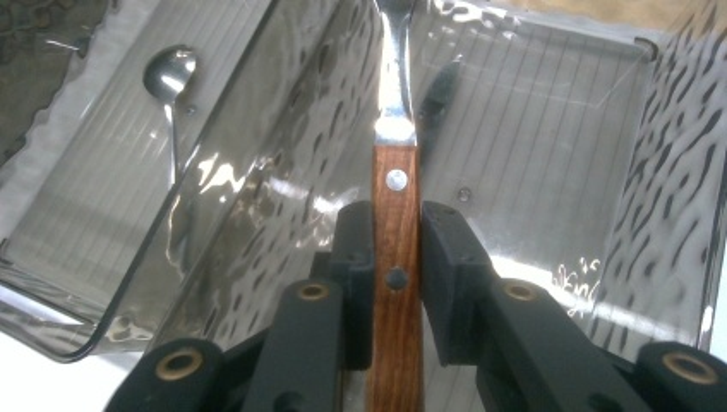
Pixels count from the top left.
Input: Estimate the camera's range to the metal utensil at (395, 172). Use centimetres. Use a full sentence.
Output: The metal utensil at (395, 172) sits 8.7 centimeters from the camera.
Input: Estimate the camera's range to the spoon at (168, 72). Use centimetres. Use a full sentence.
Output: The spoon at (168, 72) sits 25.5 centimeters from the camera.
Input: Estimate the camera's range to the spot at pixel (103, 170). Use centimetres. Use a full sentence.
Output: The spot at pixel (103, 170) sits 23.8 centimeters from the camera.
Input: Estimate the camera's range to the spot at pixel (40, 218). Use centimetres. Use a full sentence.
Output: The spot at pixel (40, 218) sits 23.2 centimeters from the camera.
